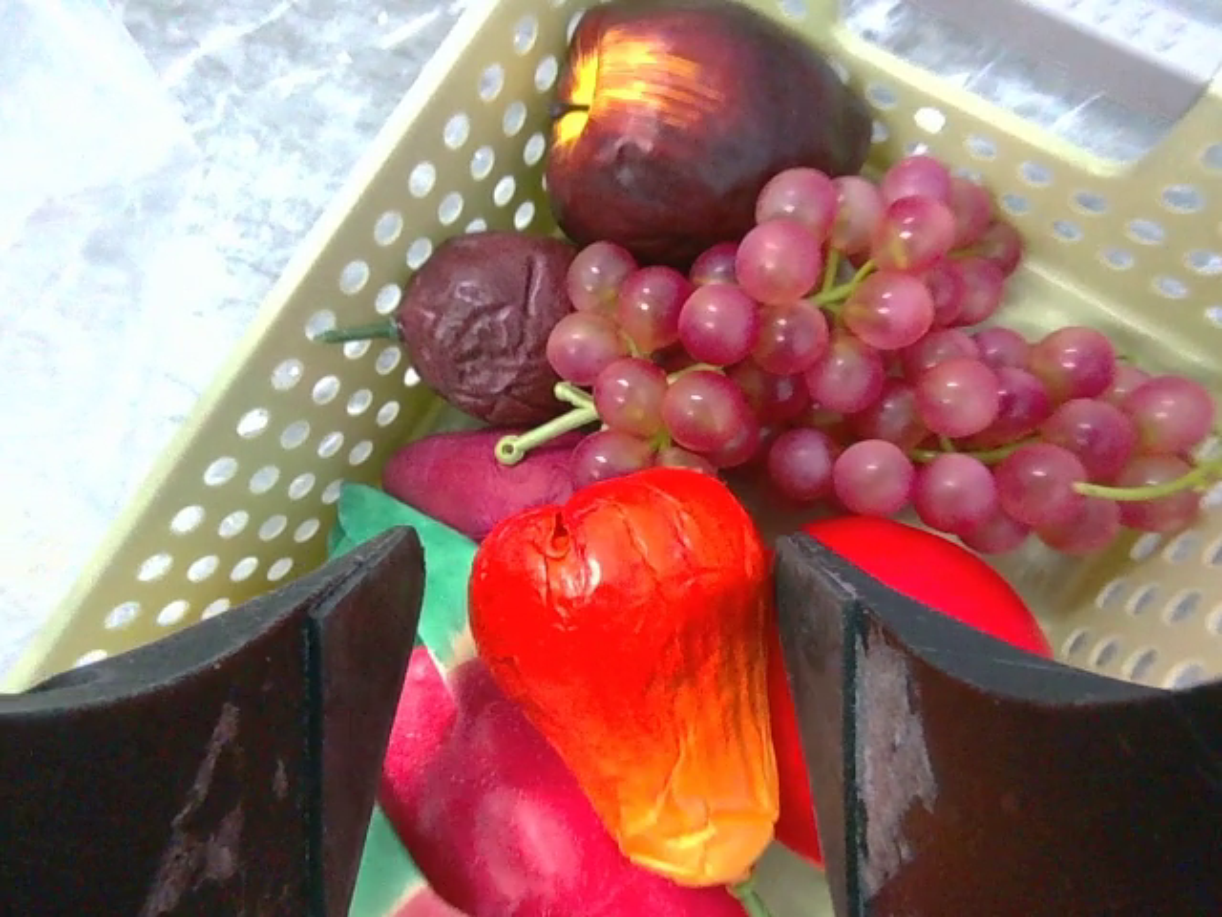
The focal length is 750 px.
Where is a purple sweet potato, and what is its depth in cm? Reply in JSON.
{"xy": [447, 476], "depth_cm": 20.1}
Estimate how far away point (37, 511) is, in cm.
28.1
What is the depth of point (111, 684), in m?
0.073
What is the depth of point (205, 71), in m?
0.292
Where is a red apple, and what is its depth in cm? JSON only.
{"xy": [690, 100], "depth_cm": 16.7}
